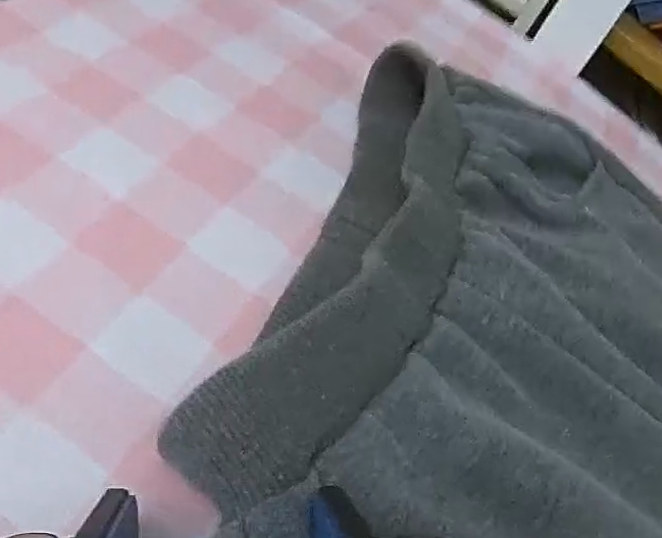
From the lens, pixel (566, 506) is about 7.7 inches away.
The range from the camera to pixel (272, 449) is 6.9 inches.
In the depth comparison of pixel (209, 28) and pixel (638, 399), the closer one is pixel (638, 399).
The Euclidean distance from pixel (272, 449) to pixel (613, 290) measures 6.3 inches.
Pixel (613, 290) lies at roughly 10.8 inches from the camera.
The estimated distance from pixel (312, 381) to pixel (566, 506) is 3.1 inches.
